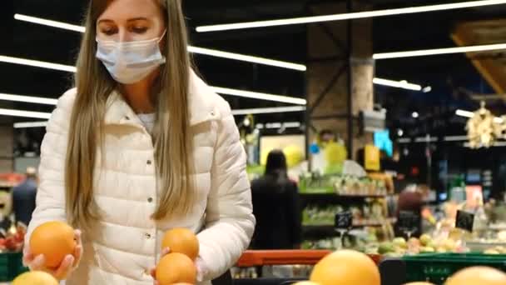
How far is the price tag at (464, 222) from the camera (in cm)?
466.8
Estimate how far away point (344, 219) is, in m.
5.969
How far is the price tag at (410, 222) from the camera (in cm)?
604.7
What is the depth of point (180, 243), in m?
1.521
